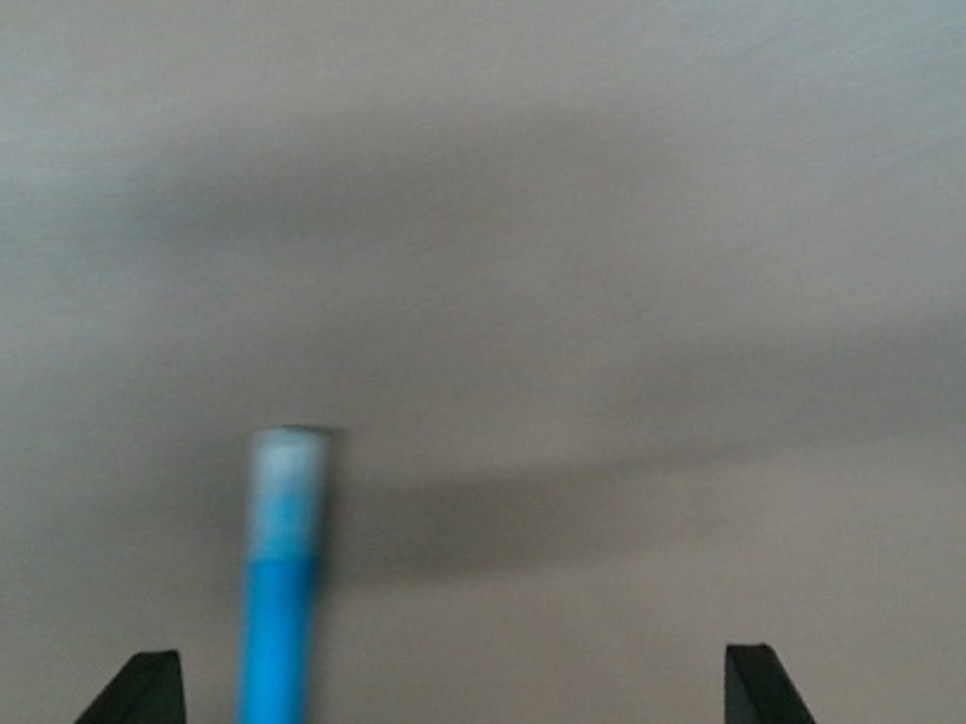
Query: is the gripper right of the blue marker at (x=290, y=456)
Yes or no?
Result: yes
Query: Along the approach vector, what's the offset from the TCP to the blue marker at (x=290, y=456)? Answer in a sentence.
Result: Projected onto the approach axis, the distance from the fingertips to the blue marker at (x=290, y=456) comes to 9.5 cm.
